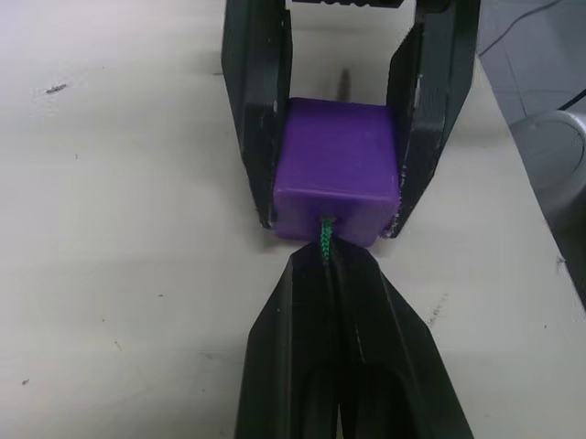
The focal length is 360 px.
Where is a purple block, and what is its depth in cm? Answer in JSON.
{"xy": [336, 171], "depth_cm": 8.6}
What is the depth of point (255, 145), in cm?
8.7
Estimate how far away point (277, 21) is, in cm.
8.6
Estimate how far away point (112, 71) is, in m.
0.146
